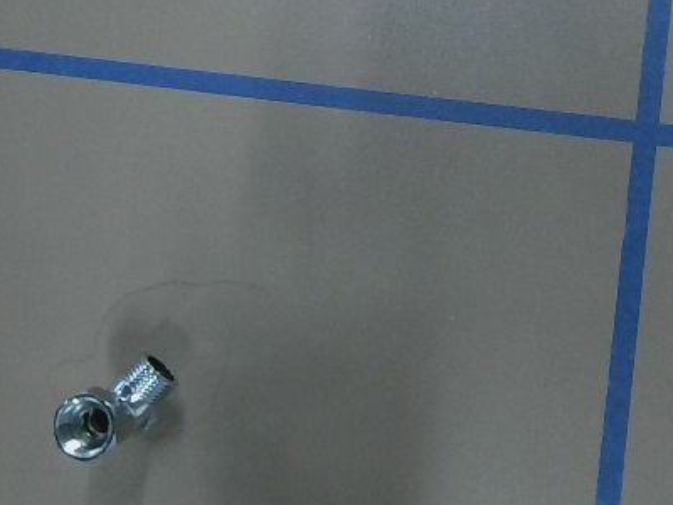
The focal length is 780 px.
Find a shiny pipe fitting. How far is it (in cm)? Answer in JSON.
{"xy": [96, 418], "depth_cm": 31.0}
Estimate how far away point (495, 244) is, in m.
0.341
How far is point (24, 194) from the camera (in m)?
0.364
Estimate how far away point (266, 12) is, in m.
0.363
